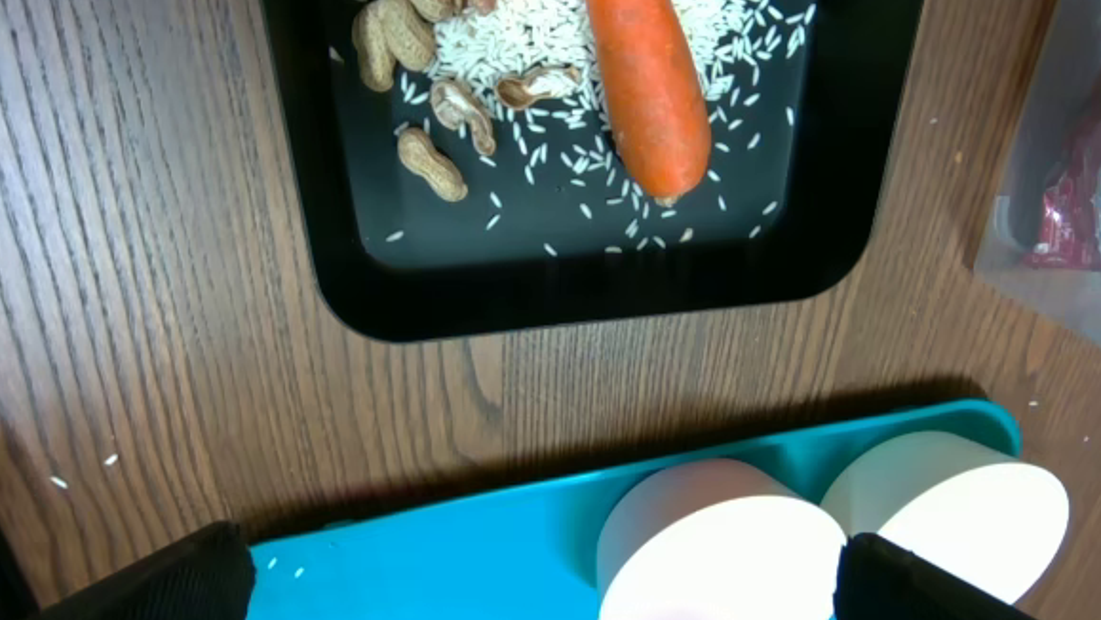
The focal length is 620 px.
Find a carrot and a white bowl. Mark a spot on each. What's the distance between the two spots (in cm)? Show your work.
Carrot: pixel (651, 82), depth ≈ 18.6 cm
White bowl: pixel (965, 504), depth ≈ 28.1 cm
Difference in the image plane ≈ 22.2 cm
Depth difference = 28.1 − 18.6 = 9.5 cm
Total distance = √(difference in the image plane² + depth difference²) = √(22.2² + 9.5²) = 24.1 cm
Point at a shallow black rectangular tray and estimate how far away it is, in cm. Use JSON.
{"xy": [470, 282], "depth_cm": 22.9}
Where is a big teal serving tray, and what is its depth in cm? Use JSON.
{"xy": [440, 590], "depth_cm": 30.1}
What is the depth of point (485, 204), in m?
0.221
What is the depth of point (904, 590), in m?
0.079
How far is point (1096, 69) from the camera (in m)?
0.222
